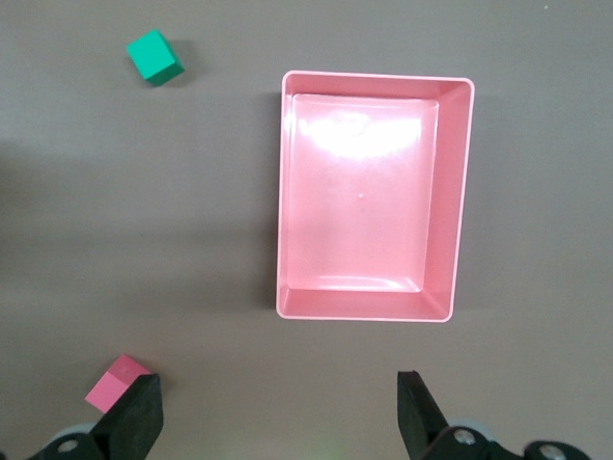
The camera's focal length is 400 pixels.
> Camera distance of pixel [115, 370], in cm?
About 61.4 centimeters.
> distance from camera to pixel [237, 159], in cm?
Roughly 60.5 centimeters.
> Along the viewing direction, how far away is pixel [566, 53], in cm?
Pixel [566, 53] sits about 58.2 centimeters away.
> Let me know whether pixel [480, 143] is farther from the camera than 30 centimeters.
Yep.
